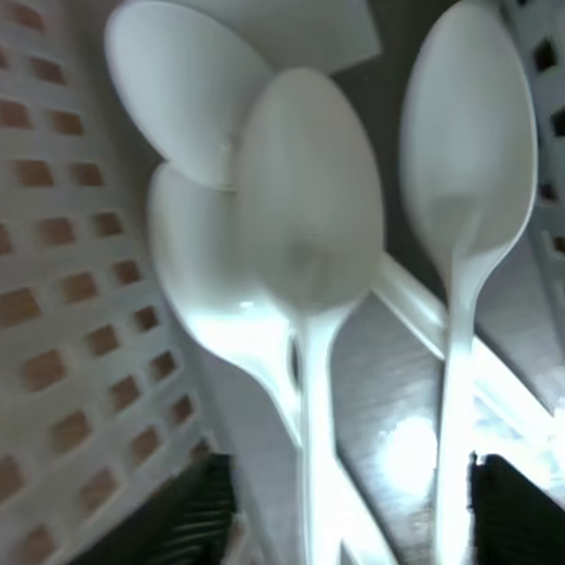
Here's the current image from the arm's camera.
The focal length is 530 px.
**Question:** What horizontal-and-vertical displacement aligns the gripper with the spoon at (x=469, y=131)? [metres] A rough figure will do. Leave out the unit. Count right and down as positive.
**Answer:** 0.03, -0.05

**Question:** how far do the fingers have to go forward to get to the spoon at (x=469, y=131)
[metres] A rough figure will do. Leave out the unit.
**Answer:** 0.06

